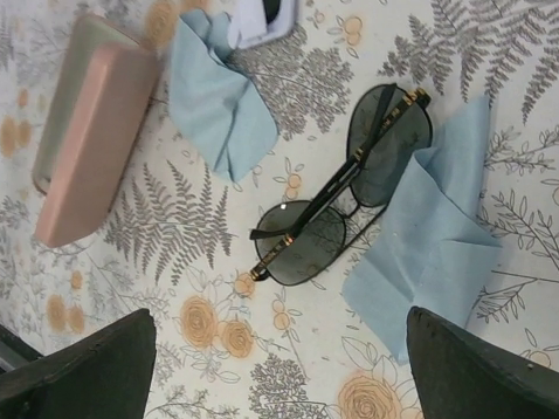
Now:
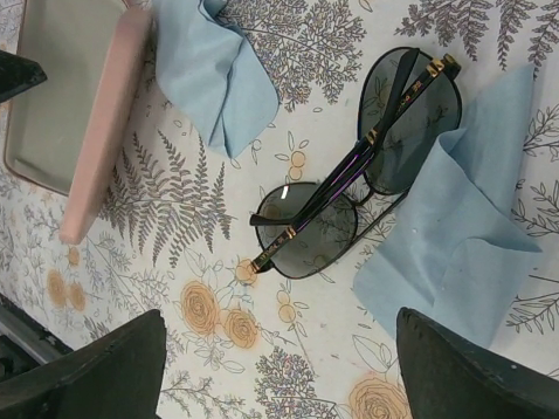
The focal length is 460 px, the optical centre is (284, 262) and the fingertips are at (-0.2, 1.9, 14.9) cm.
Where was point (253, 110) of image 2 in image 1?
[255, 140]
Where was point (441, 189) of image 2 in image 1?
[417, 196]
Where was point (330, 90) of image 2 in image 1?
[323, 122]
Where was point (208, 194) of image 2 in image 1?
[211, 215]
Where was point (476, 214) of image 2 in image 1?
[448, 220]
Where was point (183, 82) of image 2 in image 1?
[192, 116]
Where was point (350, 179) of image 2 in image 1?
[338, 191]
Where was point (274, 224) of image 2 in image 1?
[272, 235]
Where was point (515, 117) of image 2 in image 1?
[476, 139]
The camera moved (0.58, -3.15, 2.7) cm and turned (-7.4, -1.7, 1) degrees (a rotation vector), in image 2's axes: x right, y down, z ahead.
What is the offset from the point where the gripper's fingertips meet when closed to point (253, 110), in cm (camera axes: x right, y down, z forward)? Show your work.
In image 1: (255, 140)
Lens distortion: small
With the camera's turn undone = (255, 140) rotated by (7.4, 1.7, -1) degrees = (265, 74)
Shift in y = 74 − 110 = -36 px
Pixels from centre = 74 − 262 = -188 px
Depth = (focal length × move down − pixels from centre × move ahead) / shift = (460 × (-3.15) − (-188) × 2.7) / (-36) = (-1449 − (-507.6)) / (-36) = -941.4 / (-36) = 26.1 cm
Right of the camera = (x − centre x) × depth / focal length = (253 − 284) × 26.1 / 460 = -1.8 cm
Down from the camera = (y − centre y) × depth / focal length = (110 − 262) × 26.1 / 460 = -8.6 cm
Offset = (right, down, depth) − fingertips = (-1.8, -8.6, 26.1) − (-0.2, 1.9, 14.9) = (-1.6, -10.5, 11.2) cm
Between the fingers? no
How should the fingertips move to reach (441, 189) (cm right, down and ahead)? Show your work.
In image 1: (417, 196)
Lens distortion: small
With the camera's turn undone = (417, 196) rotated by (7.4, 1.7, -1) degrees = (434, 130)
Shift in y = 130 − 189 = -59 px
Pixels from centre = 130 − 262 = -132 px
Depth = (focal length × move down − pixels from centre × move ahead) / shift = (460 × (-3.15) − (-132) × 2.7) / (-59) = (-1449 − (-356.4)) / (-59) = -1092.6 / (-59) = 18.5 cm
Right of the camera = (x − centre x) × depth / focal length = (441 − 284) × 18.5 / 460 = 6.3 cm
Down from the camera = (y − centre y) × depth / focal length = (189 − 262) × 18.5 / 460 = -2.9 cm
Offset = (right, down, depth) − fingertips = (6.3, -2.9, 18.5) − (-0.2, 1.9, 14.9) = (6.5, -4.8, 3.6) cm
Between the fingers? no
